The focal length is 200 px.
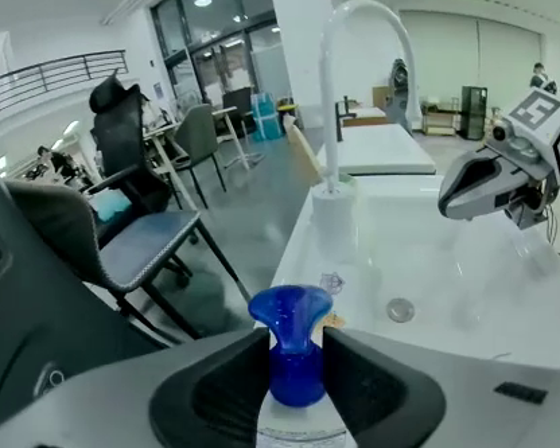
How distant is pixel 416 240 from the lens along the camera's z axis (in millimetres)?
437

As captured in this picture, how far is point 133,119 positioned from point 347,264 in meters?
1.20

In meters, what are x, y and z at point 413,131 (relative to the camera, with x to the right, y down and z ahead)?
(2.415, -1.717, 3.081)

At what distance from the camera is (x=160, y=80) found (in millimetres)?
4298

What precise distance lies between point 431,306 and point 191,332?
71.9 cm

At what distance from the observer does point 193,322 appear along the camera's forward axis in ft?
2.77

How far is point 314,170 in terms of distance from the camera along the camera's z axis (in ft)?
0.99

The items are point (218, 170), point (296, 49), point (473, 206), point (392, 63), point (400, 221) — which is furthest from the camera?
point (296, 49)

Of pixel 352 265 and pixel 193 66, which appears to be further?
pixel 193 66

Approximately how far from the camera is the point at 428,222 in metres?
0.41

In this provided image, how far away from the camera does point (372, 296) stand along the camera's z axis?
39.3 centimetres

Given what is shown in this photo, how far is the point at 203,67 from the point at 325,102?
5.85 metres

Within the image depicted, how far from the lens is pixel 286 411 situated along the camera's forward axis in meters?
0.15

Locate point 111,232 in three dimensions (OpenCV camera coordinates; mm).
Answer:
(-763, 33, 778)

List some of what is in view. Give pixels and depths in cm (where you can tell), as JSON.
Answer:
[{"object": "clear bottle", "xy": [295, 419]}, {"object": "drain", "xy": [401, 312], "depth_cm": 35.2}]

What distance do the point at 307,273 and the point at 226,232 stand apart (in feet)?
3.95

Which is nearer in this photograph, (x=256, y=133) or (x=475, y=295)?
(x=475, y=295)

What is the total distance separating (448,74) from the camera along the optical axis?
95.10 inches
